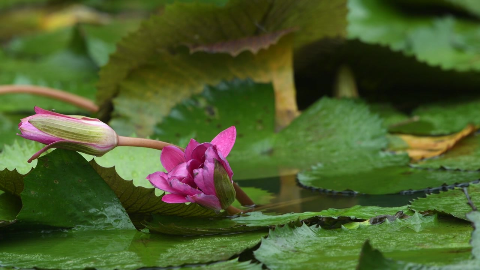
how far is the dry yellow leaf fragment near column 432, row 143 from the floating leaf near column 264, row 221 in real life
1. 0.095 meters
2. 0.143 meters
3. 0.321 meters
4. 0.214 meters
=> 3
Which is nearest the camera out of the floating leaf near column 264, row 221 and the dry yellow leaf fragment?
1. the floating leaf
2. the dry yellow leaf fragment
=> 1
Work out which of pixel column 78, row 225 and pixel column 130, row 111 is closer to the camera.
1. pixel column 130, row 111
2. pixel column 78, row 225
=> 2
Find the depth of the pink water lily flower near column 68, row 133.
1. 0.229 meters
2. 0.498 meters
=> 2
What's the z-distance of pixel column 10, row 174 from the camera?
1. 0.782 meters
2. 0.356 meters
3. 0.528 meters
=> 3
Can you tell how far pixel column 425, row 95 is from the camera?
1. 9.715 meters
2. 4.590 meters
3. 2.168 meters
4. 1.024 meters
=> 4
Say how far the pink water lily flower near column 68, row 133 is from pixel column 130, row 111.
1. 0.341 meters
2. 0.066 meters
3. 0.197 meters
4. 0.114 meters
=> 1
